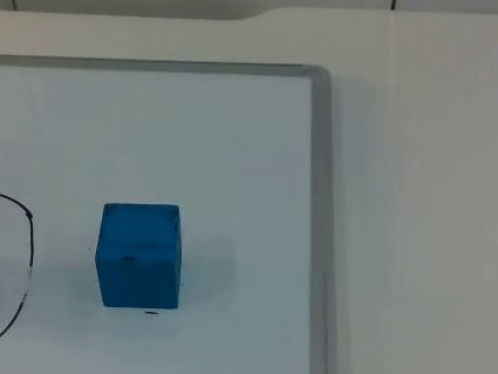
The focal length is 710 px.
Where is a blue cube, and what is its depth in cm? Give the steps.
Location: (140, 246)
Endpoints: (137, 307), (140, 204)
Span in pixels = √((140 - 137)² + (307 - 204)²) = 103 px
Actual span ≈ 6.6 cm
Distance from the camera = focal length × actual span / span in pixels = 710 × 6.6 / 103 = 45.5 cm
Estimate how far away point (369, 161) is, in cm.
54.8
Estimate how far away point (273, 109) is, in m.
0.587
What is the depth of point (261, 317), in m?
0.453
